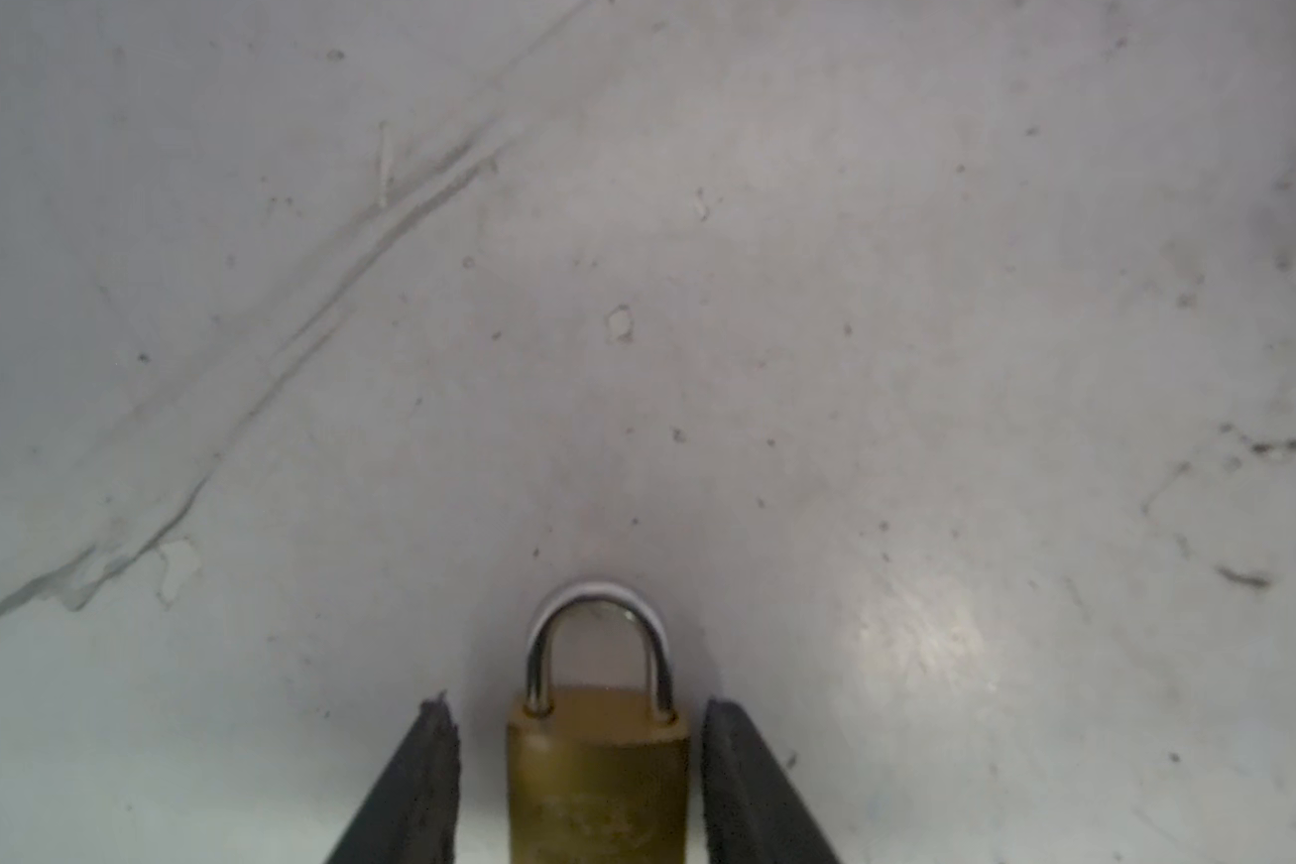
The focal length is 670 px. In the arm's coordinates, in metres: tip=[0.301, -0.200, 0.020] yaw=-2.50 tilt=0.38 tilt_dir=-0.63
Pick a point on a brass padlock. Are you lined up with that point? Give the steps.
Brass padlock: at (594, 743)
Where the gripper would land: (581, 751)
Error right in the image: about 0.002 m
Error up in the image: about 0.005 m
Image right, in the arm's axes = (cos(yaw), sin(yaw)) = (cos(-2.50), sin(-2.50)) = (-0.801, -0.598)
Image up, in the arm's axes = (-sin(yaw), cos(yaw)) = (0.598, -0.801)
Move = error right * image right + error up * image up = 0.002 * (-0.801, -0.598) + 0.005 * (0.598, -0.801) = (0.001, -0.005) m
Target = tip + move = (0.301, -0.200) + (0.001, -0.005) = (0.302, -0.205) m
Length of the move = sqrt(0.001^2 + (-0.005)^2) = 0.005 m
Lined up (within 0.02 m)? 0.005 < 0.02, so yes
